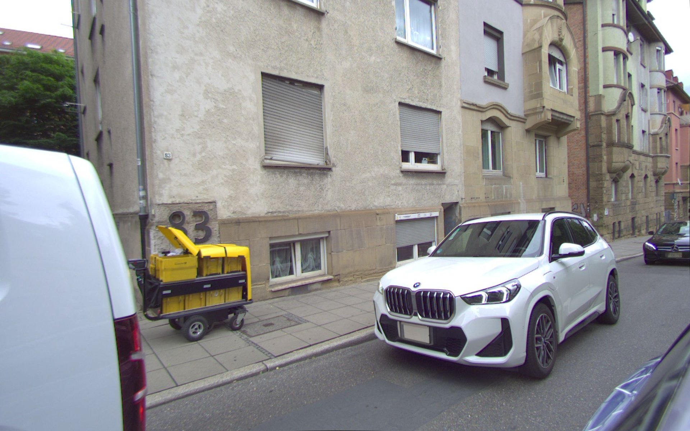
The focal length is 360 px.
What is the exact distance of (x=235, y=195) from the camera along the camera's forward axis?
636 cm

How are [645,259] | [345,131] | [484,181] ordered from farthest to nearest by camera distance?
[645,259], [484,181], [345,131]

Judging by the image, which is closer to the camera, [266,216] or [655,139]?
[266,216]

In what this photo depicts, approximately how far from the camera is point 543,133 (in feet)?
50.1

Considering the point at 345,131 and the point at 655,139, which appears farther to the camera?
the point at 655,139

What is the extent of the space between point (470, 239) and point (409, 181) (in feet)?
12.5

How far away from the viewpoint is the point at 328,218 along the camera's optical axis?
755 cm

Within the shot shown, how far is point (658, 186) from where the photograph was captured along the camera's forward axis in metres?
28.1

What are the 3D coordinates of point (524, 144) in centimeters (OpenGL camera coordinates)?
(706, 246, -1367)

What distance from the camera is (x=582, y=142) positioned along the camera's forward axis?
20389mm

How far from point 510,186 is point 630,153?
43.3 feet

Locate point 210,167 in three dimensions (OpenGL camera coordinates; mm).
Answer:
(-2221, 723, -6107)

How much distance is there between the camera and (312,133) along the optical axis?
24.7 ft

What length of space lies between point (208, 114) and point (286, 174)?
175cm

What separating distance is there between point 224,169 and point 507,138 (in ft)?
35.2

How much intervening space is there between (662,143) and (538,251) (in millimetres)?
33290

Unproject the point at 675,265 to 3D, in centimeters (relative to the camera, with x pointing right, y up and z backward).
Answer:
(999, -156, -1064)

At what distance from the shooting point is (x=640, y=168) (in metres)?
24.6

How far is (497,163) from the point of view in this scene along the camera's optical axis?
13.3 metres

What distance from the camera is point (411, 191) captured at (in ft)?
30.8

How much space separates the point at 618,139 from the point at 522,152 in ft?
34.5

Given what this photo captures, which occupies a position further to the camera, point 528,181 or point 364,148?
point 528,181

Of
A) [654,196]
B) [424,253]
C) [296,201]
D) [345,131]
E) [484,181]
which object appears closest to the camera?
[424,253]
